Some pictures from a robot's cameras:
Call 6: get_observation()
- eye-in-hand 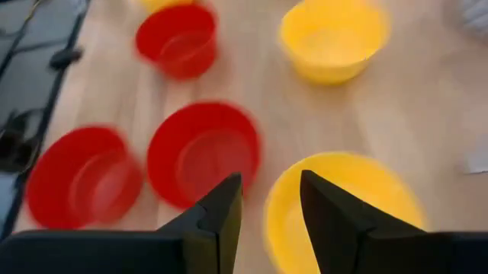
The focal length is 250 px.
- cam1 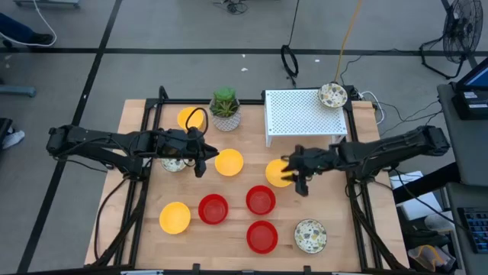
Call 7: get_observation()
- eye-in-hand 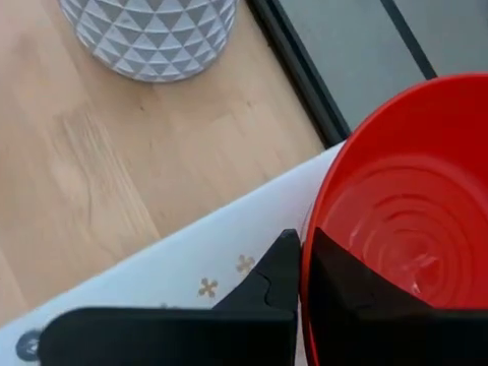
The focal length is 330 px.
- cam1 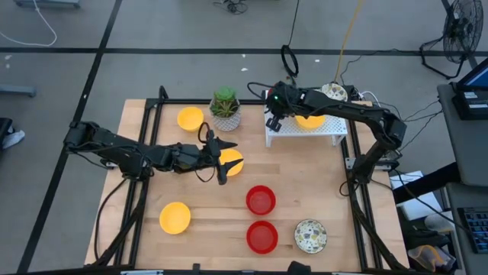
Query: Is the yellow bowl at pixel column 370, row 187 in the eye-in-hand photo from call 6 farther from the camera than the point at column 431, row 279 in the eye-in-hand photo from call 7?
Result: yes
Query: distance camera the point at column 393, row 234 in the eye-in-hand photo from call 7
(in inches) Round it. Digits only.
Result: 5
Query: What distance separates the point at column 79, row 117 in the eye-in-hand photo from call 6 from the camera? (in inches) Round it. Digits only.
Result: 14
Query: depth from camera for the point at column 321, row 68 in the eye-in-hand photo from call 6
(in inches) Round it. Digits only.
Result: 10
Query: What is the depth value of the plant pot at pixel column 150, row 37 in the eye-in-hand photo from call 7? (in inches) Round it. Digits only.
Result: 8
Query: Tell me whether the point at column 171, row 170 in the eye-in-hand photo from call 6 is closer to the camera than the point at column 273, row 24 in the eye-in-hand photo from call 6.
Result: yes
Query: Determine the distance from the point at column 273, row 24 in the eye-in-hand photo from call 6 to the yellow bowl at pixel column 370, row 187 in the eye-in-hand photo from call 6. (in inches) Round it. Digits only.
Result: 11
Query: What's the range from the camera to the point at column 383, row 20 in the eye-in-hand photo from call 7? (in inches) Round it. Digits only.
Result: 55
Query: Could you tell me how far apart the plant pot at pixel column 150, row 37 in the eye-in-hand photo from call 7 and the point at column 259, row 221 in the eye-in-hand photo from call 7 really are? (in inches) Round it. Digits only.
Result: 6
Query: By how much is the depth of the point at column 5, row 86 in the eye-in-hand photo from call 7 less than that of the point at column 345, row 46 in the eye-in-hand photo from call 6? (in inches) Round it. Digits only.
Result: 3
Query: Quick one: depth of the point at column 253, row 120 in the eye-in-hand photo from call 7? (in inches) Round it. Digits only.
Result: 11
